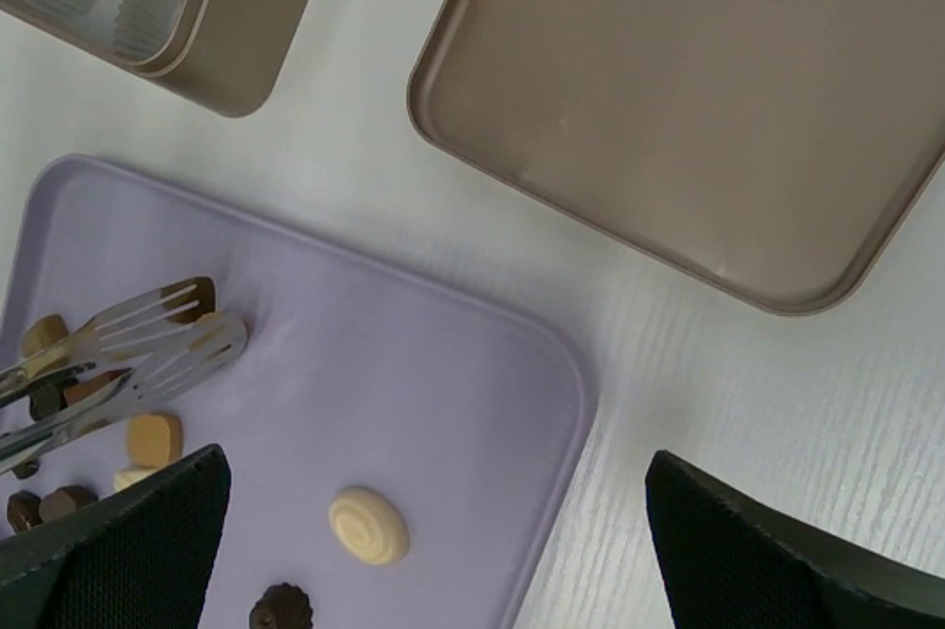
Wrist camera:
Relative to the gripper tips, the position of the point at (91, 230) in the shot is higher.
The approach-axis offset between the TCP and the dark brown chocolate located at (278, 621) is 3.4 centimeters.
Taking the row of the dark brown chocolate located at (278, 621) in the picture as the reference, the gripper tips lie above it.
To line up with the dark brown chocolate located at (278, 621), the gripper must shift left.
